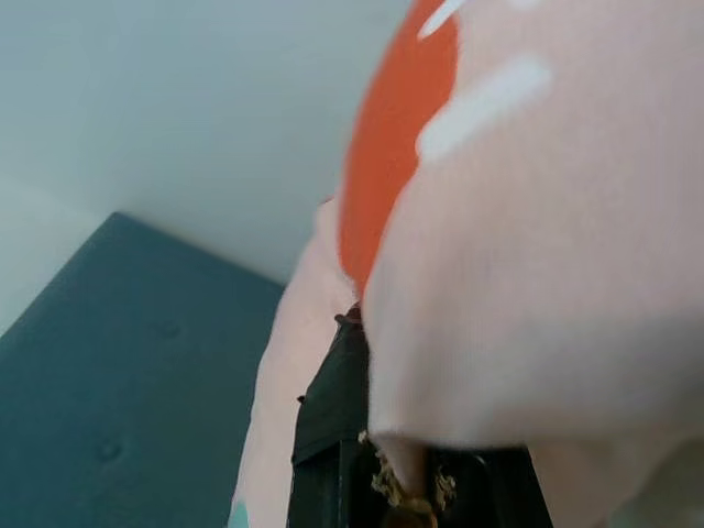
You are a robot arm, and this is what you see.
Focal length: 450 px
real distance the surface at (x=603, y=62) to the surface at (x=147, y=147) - 89.0 centimeters
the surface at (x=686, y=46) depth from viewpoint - 7.1 centimeters
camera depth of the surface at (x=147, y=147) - 83.3 centimeters
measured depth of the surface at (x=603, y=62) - 7.2 centimeters
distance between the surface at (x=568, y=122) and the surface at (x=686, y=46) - 2.2 centimeters
